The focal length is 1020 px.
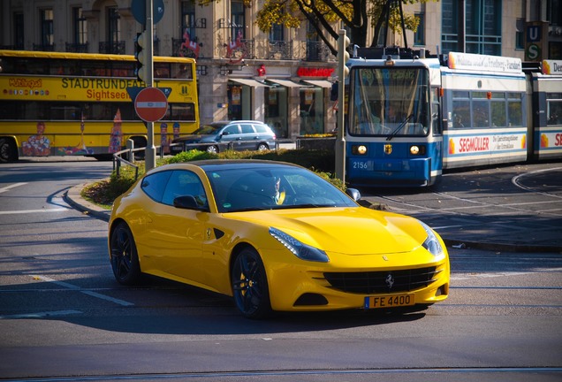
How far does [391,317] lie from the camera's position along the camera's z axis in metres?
8.99

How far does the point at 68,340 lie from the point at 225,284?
5.71 feet

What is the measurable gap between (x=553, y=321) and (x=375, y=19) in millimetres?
26933

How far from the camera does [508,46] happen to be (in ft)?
219

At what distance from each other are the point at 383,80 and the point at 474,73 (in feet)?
20.2

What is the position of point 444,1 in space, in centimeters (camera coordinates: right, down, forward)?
(1029, -1190, 6375)

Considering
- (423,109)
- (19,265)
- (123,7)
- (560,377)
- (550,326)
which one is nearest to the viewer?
(560,377)

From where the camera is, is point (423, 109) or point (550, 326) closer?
point (550, 326)

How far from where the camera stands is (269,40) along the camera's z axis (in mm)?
59469

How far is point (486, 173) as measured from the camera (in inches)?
1151

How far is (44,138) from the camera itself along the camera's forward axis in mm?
37656

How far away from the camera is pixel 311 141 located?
3136 centimetres

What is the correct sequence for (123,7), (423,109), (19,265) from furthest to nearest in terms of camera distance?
(123,7), (423,109), (19,265)

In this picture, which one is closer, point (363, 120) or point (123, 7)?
point (363, 120)

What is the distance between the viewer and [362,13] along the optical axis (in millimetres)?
31844

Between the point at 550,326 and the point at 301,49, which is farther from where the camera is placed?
the point at 301,49

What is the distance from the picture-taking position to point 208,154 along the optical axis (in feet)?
78.7

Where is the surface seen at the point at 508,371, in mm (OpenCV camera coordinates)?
(1516, 1204, 6766)

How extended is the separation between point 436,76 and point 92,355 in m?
18.2

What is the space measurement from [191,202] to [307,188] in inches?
48.3

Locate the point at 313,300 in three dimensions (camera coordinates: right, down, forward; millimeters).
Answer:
(271, 918, 8539)

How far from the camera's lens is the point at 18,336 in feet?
26.5

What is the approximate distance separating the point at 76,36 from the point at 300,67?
528 inches
